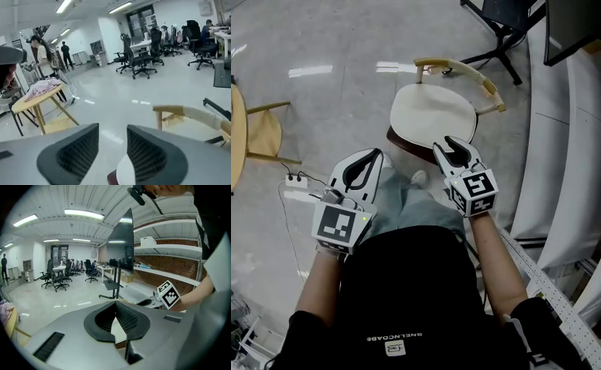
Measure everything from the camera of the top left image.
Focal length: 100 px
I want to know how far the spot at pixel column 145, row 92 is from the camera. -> ~1.81 m
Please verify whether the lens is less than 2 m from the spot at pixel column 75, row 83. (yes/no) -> No
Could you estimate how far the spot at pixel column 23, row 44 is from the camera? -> ~4.75 m
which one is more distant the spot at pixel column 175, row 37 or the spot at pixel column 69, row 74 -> The spot at pixel column 69, row 74
